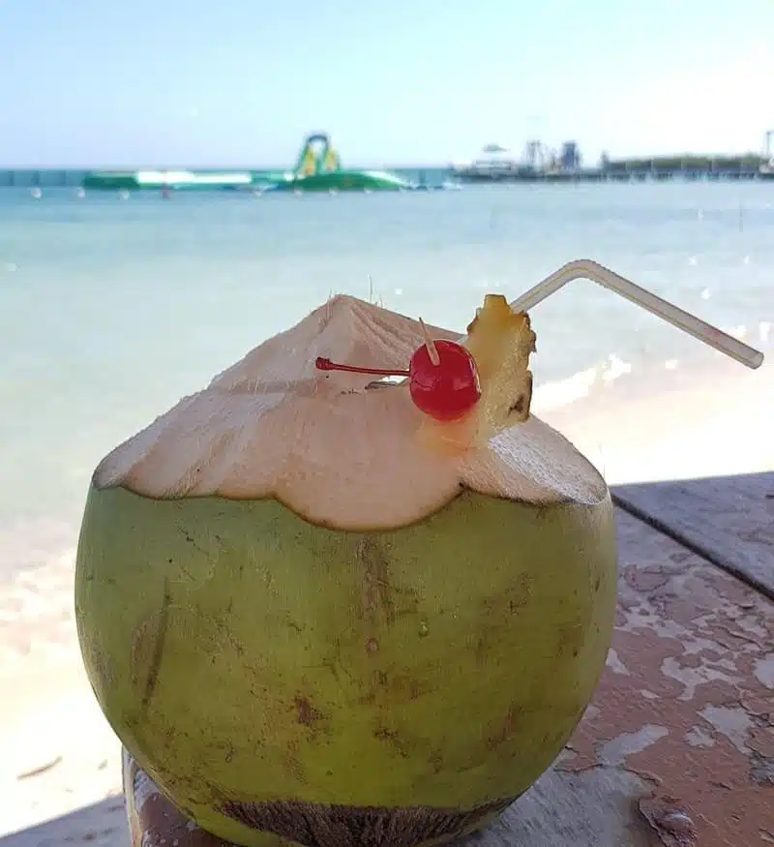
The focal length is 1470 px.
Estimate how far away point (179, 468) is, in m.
0.457
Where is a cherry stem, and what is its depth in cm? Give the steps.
Location: (353, 370)
Endpoints: (314, 363), (410, 375)
Apparent size = sqrt((410 - 314)^2 + (375 - 363)^2) = 97 px
Actual size ≈ 3.0 cm
Distance = focal length * actual size / apparent size = 1470 * 3.0 / 97 = 45.5 cm
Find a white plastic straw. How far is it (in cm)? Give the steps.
Location: (644, 303)
Endpoints: (548, 276), (762, 353)
Apparent size = sqrt((762 - 548)^2 + (353 - 276)^2) = 227 px
Actual size ≈ 7.1 cm
Distance = focal length * actual size / apparent size = 1470 * 7.1 / 227 = 46.0 cm
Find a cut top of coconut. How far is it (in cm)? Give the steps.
Location: (344, 432)
Endpoints: (116, 447), (596, 470)
Apparent size = sqrt((596 - 116)^2 + (470 - 447)^2) = 481 px
Actual size ≈ 14.9 cm
Distance = focal length * actual size / apparent size = 1470 * 14.9 / 481 = 45.5 cm
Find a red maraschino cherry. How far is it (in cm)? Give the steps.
Location: (431, 378)
Endpoints: (319, 358), (480, 387)
Apparent size = sqrt((480 - 319)^2 + (387 - 358)^2) = 164 px
Actual size ≈ 4.9 cm
Distance = focal length * actual size / apparent size = 1470 * 4.9 / 164 = 43.9 cm
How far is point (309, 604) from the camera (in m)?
0.426
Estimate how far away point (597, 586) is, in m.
0.467
